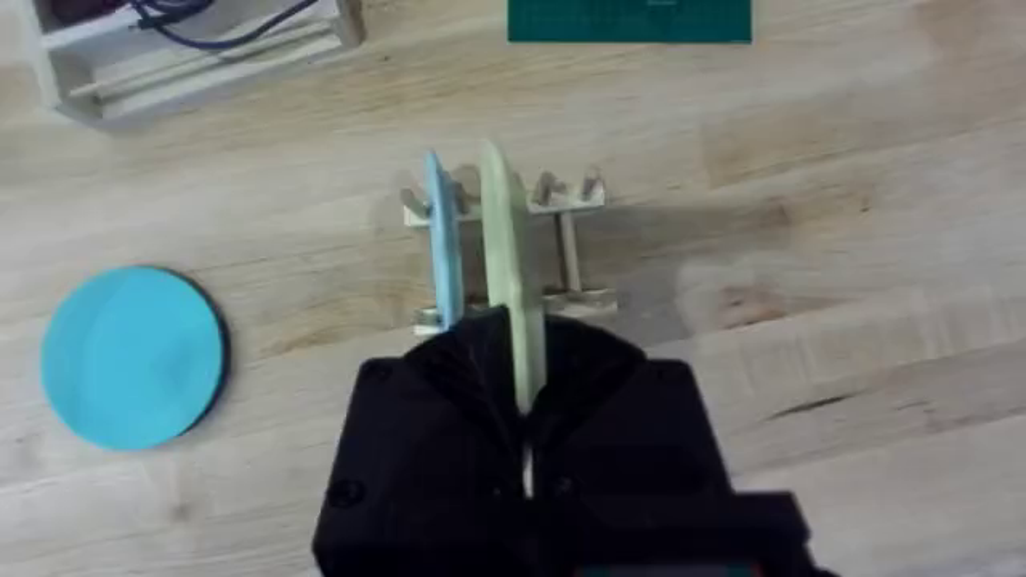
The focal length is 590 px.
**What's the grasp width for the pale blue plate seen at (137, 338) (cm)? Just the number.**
11.7

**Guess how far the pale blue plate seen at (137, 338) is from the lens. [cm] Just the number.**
37.4

